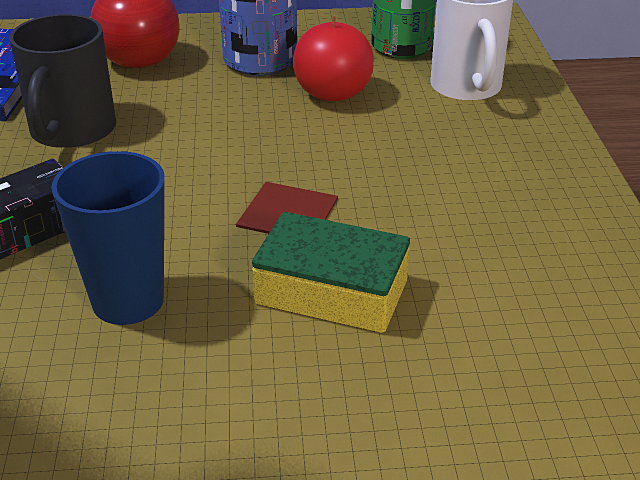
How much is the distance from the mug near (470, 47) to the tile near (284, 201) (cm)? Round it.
Looks like 23 cm.

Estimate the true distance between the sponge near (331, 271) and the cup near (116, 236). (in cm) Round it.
Just about 14 cm.

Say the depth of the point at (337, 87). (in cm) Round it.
Looks like 82 cm.

